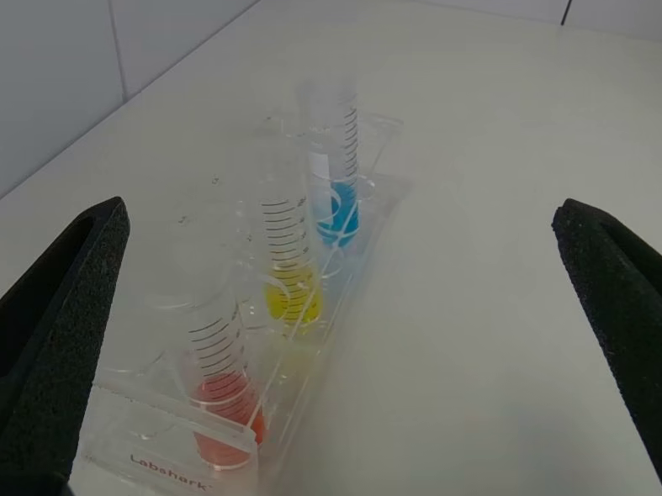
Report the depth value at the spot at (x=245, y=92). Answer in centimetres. 51.7 centimetres or so.
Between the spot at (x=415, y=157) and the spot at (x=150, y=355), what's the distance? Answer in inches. My estimate is 10.7 inches.
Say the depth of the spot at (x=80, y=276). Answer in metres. Estimated at 0.090 metres.
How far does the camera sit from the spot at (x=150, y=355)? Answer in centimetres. It's roughly 29.4 centimetres from the lens.
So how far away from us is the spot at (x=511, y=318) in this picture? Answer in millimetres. That's 336 millimetres.
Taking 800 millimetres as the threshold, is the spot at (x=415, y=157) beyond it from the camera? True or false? false
